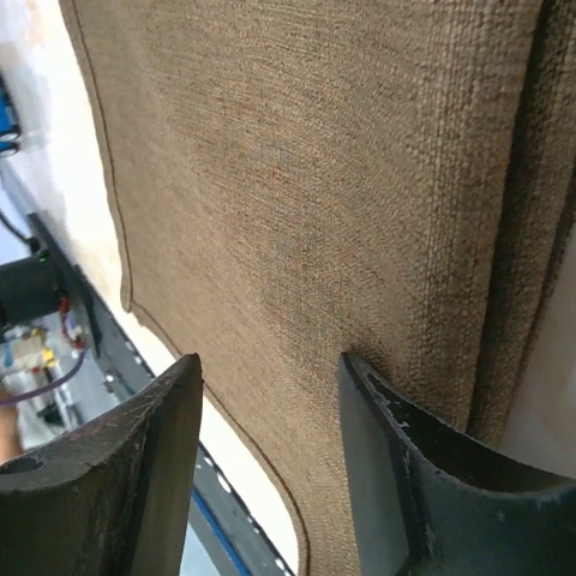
Relative to the gripper, how far over to the left or right is the cloth at (349, 143)?
=> right by 0.018 metres
